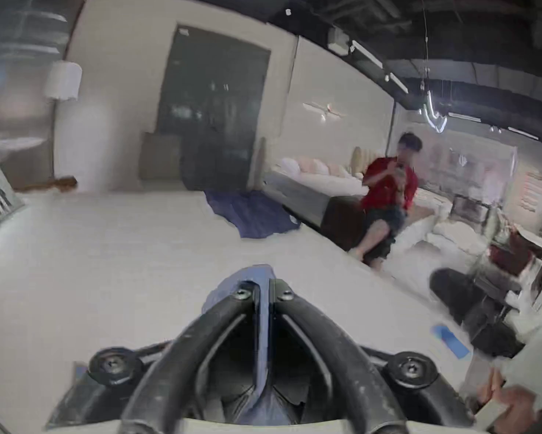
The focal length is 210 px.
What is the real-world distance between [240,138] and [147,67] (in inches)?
63.98

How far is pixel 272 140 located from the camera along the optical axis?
9.583 feet

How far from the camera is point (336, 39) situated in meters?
2.70

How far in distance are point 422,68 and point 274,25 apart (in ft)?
9.21

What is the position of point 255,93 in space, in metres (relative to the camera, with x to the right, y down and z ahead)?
(-0.211, -1.779, 2.665)

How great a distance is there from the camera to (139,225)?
715 millimetres

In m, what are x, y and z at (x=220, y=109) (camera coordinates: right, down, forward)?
(-0.676, -1.435, 2.507)

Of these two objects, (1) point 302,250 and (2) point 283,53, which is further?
(2) point 283,53

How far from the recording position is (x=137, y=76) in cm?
175.1

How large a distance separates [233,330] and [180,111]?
2.79 meters

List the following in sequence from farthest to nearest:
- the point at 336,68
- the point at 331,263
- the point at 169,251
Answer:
the point at 336,68 → the point at 331,263 → the point at 169,251

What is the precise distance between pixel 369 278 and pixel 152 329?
672 mm

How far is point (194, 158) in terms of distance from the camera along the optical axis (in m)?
2.60

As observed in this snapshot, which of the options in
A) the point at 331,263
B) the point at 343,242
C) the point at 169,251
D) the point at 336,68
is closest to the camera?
the point at 169,251

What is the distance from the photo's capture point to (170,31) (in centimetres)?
168.0

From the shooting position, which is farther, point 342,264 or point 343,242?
point 343,242

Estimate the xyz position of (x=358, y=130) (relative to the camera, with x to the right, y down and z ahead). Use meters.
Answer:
(1.938, -1.855, 4.070)

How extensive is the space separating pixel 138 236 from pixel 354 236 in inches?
62.84

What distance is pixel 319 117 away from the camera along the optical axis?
11.092 feet

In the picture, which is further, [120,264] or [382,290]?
[382,290]

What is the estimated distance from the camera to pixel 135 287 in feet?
1.42

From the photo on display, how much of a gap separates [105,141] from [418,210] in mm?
3819

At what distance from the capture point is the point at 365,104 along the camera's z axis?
3.92 metres
